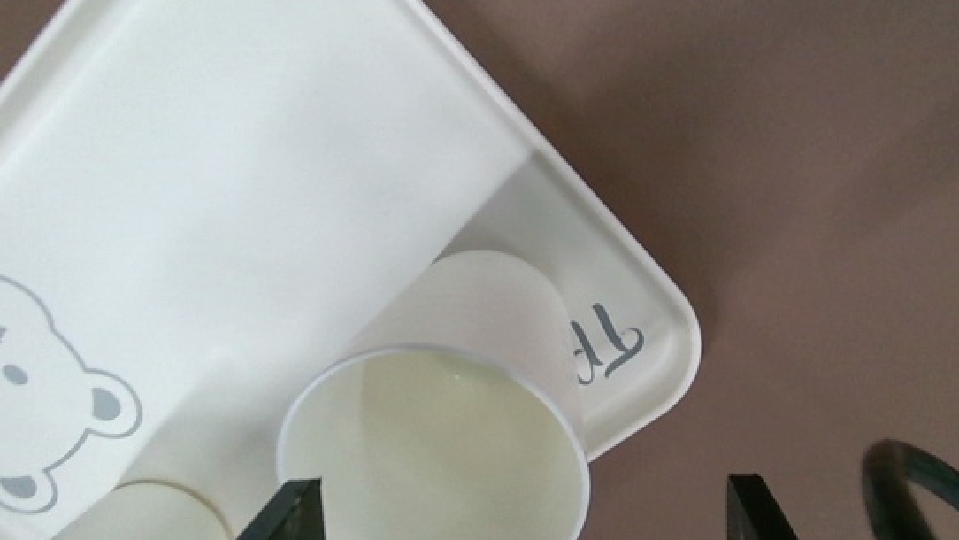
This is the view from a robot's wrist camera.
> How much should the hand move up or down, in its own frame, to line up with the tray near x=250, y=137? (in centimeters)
up by 9 centimeters
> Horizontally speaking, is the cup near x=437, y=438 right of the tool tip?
no
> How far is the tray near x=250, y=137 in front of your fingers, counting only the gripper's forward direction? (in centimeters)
7 centimeters
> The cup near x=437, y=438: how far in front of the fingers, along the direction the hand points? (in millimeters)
50 millimeters
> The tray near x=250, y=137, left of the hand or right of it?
left
